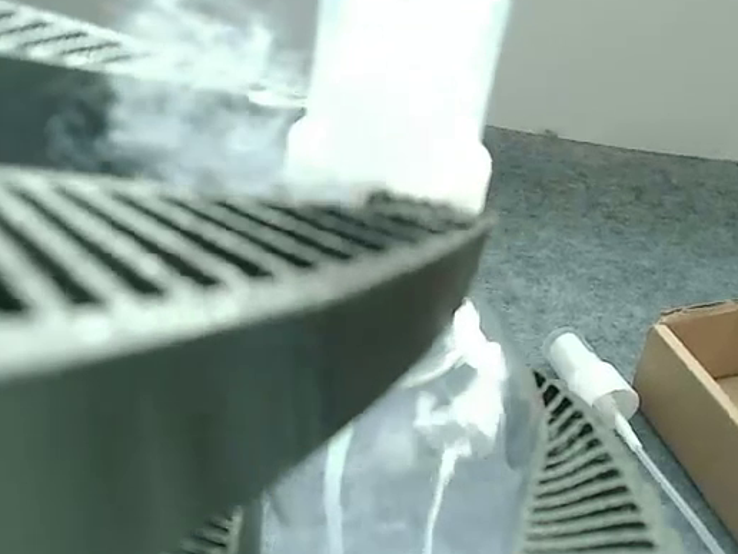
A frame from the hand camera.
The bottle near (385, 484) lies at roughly 0.084 m from the camera.
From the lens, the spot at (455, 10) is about 0.061 m away.
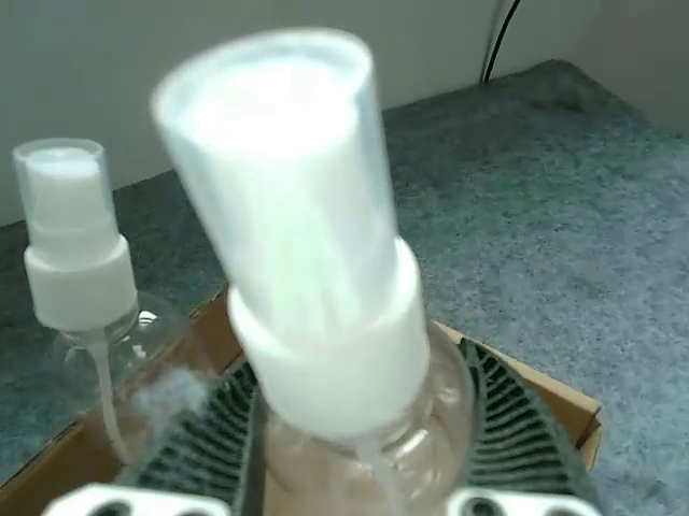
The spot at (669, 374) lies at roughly 0.220 m from the camera.
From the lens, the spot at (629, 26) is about 0.461 m away.
